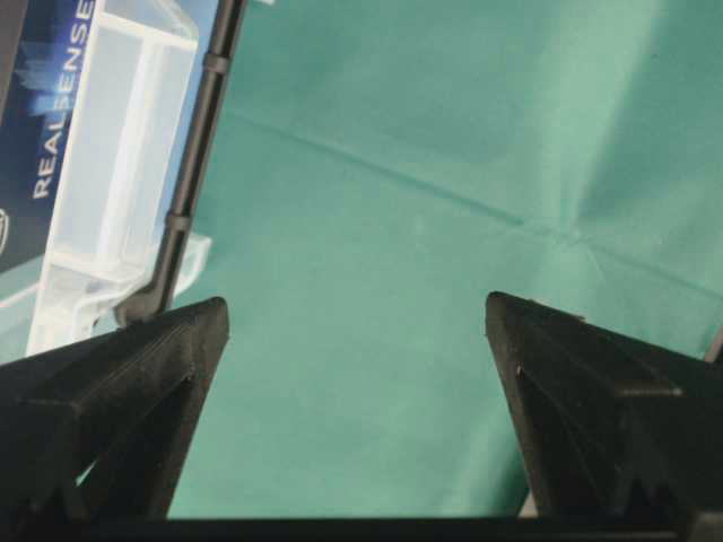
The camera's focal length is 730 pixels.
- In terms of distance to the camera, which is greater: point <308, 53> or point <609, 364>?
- Point <308, 53>.
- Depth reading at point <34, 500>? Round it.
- 8 cm.
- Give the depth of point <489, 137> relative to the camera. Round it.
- 35 cm.
